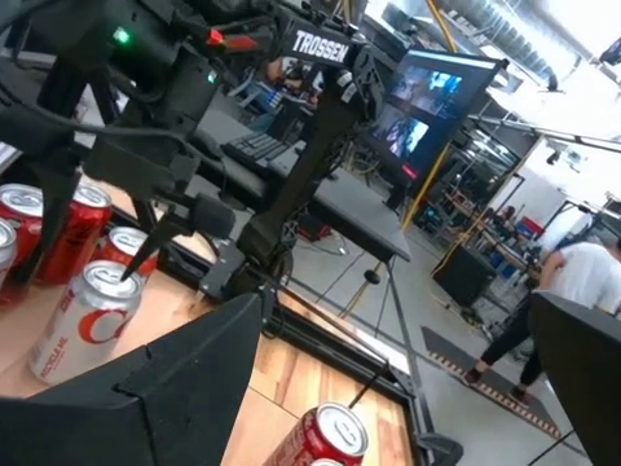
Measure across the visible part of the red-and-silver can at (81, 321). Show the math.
True size ≈ 6.1 cm
Edges: (58, 308), (115, 342)
Size in pixels = sqrt((115 - 58)^2 + (342 - 308)^2) = 66 px
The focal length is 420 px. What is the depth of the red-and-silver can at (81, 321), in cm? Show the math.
Distance = focal length * true size / size in pixels = 420 * 6.1 / 66 = 38.8 cm
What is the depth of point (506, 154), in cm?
516.6
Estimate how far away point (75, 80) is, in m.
0.582
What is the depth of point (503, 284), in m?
5.099
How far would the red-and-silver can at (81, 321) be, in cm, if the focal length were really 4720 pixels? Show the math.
Distance = focal length * true size / size in pixels = 4720 * 6.1 / 66 = 436.2 cm
